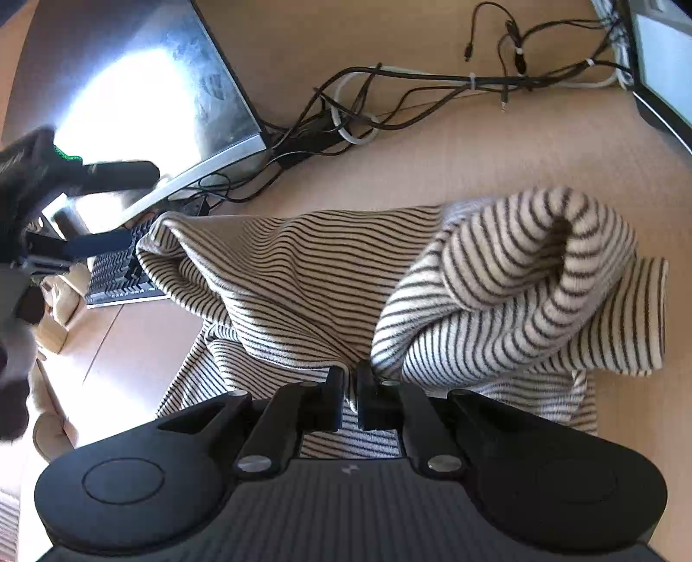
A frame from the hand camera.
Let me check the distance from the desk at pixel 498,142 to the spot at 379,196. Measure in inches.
About 5.0in.

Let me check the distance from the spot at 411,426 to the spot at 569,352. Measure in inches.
About 2.3in.

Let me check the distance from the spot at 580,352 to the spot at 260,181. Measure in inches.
About 17.4in.

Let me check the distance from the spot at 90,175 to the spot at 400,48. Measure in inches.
About 13.9in.

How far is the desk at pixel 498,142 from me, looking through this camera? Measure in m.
About 0.255m.

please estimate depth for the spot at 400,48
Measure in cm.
About 29.8cm.

